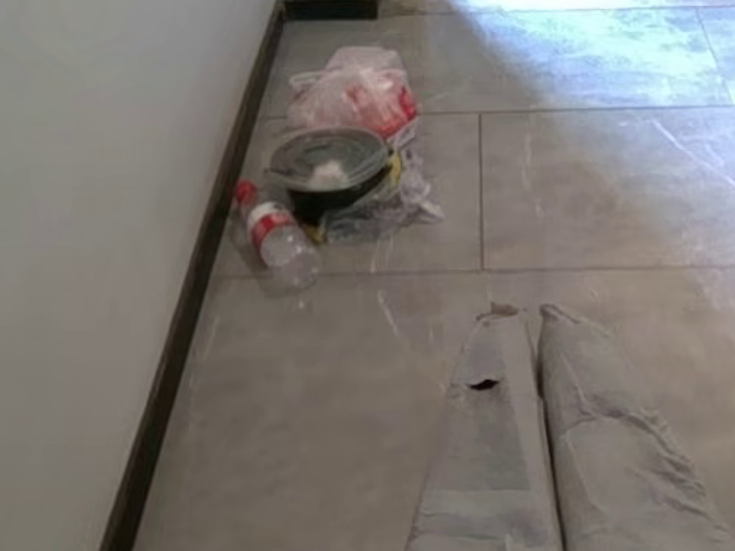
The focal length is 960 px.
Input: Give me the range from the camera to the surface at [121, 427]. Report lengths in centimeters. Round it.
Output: 99 cm
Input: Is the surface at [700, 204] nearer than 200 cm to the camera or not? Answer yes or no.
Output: Yes
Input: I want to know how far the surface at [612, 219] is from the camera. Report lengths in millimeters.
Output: 1325 mm
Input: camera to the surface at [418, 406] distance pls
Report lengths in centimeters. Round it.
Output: 108 cm
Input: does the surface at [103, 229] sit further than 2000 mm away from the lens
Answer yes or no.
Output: No
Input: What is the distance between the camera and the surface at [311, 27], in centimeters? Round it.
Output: 187 cm
